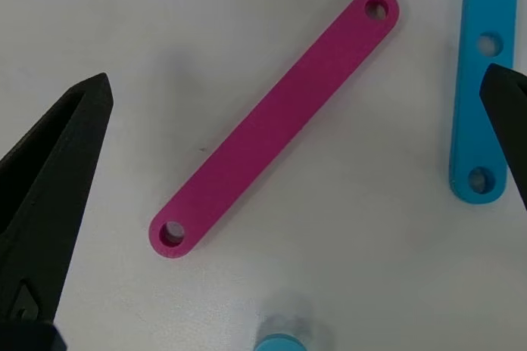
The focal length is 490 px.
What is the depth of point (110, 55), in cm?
19.3
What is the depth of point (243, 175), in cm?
17.7
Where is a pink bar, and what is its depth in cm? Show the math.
Position in the image: (357, 31)
Edge pixels: (255, 106), (291, 139)
Span in the image = √((291 − 255)² + (139 − 106)²) = 49 px
Actual span ≈ 1.8 cm
Depth = focal length × actual span / span in the image = 490 × 1.8 / 49 = 18.0 cm
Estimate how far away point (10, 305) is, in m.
0.074
